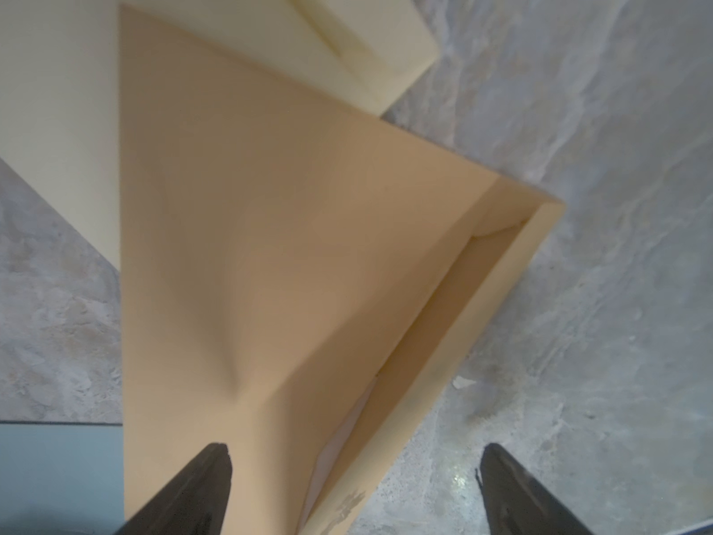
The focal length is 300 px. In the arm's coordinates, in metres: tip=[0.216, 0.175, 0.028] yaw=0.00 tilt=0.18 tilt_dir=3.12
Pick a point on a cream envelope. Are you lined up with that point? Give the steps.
Cream envelope: at (29, 116)
Spot straight below the gripper: (361, 411)
Error right in the picture ≈ -0.096 m
Error up in the picture ≈ 0.089 m
Picture right, in the arm's axes = (cos(yaw), sin(yaw)) = (cos(0.00), sin(0.00)) = (1.000, 0.000)
Picture up, in the arm's axes = (-sin(yaw), cos(yaw)) = (0.000, 1.000)
Move = error right × picture right + error up × picture up = -0.096 × (1.000, 0.000) + 0.089 × (0.000, 1.000) = (-0.096, 0.089) m
Goal = tip + move = (0.216, 0.175) + (-0.096, 0.089) = (0.120, 0.264) m
Distance to move = √((-0.096)² + 0.089²) = 0.131 m
Lined up (within 0.02 m)? 0.131 ≥ 0.02, so no
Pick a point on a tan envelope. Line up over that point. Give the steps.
Tan envelope: at (261, 240)
Spot straight below the gripper: (361, 411)
Error right in the picture ≈ -0.031 m
Error up in the picture ≈ 0.058 m
Picture right, in the arm's axes = (cos(yaw), sin(yaw)) = (cos(0.00), sin(0.00)) = (1.000, 0.000)
Picture up, in the arm's axes = (-sin(yaw), cos(yaw)) = (0.000, 1.000)
Move = error right × picture right + error up × picture up = -0.031 × (1.000, 0.000) + 0.058 × (0.000, 1.000) = (-0.031, 0.058) m
Goal = tip + move = (0.216, 0.175) + (-0.031, 0.058) = (0.185, 0.233) m
Distance to move = √((-0.031)² + 0.058²) = 0.066 m
Lined up already (within 0.02 m)? 0.066 ≥ 0.02, so no
